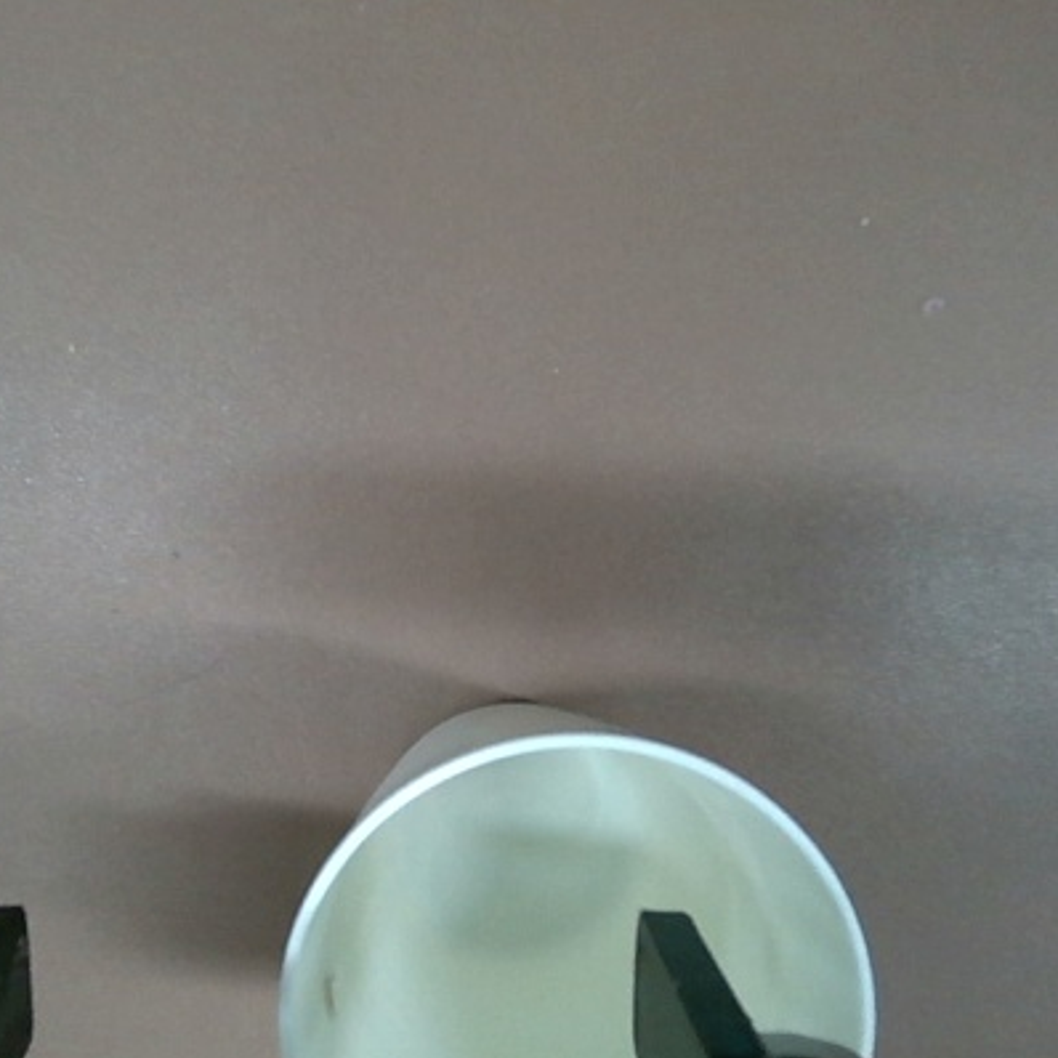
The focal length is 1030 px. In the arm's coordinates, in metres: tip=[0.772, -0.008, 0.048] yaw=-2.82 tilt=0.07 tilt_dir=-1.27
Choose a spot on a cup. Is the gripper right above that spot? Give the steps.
Cup: at (461, 945)
Spot straight below the gripper: (331, 967)
Gap right in the picture ~ 0.022 m
Gap up in the picture ~ -0.015 m, ignoring height (the point only appears above the landing spot because of the viewpoint)
Picture right, in the arm's axes = (cos(yaw), sin(yaw)) = (cos(-2.82), sin(-2.82)) = (-0.949, -0.316)
Picture up, in the arm's axes = (-sin(yaw), cos(yaw)) = (0.316, -0.949)
Move = gap right * picture right + gap up * picture up = 0.022 * (-0.949, -0.316) + (-0.015) * (0.316, -0.949) = (-0.026, 0.007) m
Goal = tip + move = (0.772, -0.008) + (-0.026, 0.007) = (0.746, -0.001) m
Length of the move = sqrt((-0.026)**2 + 0.007**2) = 0.027 m
Lined up (within 0.02 m)? 0.027 >= 0.02, so no
